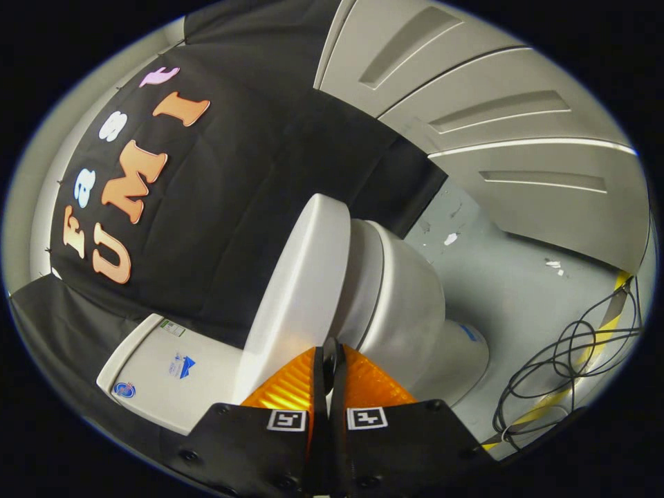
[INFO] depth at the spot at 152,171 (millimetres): 752
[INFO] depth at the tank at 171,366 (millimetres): 348
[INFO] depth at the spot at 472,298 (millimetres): 501
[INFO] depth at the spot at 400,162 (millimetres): 899
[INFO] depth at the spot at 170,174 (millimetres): 782
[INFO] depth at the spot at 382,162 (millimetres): 901
